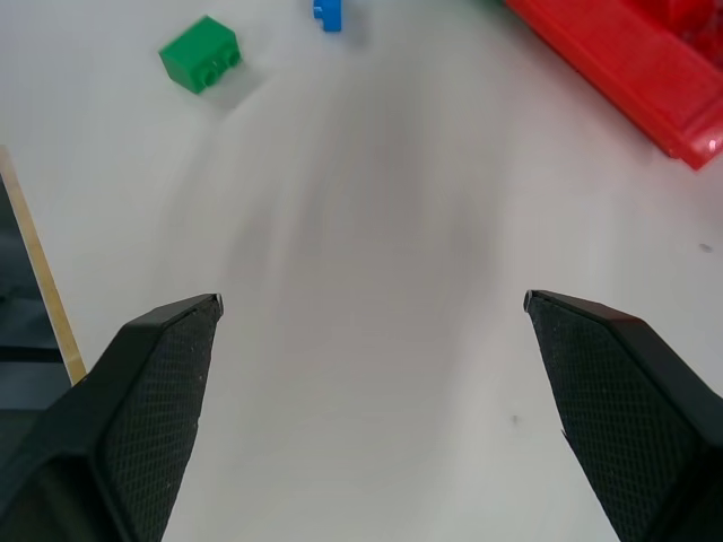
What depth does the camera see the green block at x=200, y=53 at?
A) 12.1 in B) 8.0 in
B
